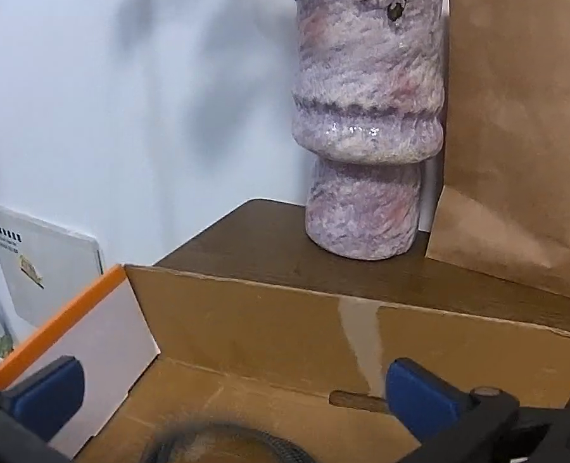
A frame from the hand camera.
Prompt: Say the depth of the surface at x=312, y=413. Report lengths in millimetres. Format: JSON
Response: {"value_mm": 259}

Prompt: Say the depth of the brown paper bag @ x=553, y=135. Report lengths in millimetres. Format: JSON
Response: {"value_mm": 339}

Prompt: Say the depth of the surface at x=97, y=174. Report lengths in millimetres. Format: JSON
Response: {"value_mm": 727}

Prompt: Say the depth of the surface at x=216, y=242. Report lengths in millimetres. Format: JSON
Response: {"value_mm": 459}

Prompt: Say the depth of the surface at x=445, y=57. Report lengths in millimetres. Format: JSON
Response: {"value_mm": 391}

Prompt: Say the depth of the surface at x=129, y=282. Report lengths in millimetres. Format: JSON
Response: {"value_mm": 281}

